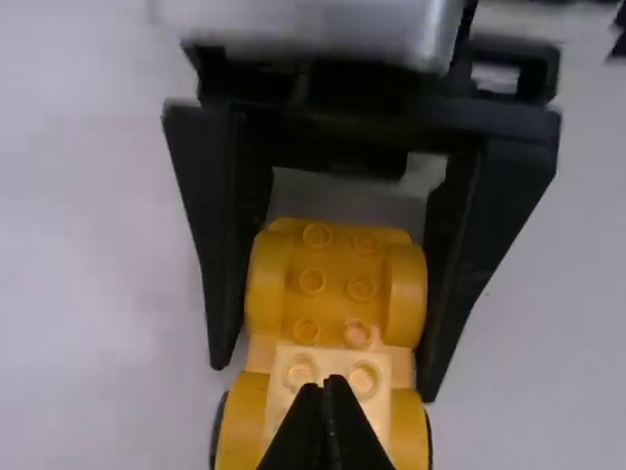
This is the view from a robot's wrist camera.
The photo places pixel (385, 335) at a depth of 13.1 centimetres.
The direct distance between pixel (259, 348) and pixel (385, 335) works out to 3.8 centimetres.
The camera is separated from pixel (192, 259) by 16.4 centimetres.
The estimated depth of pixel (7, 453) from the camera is 13.4 centimetres.
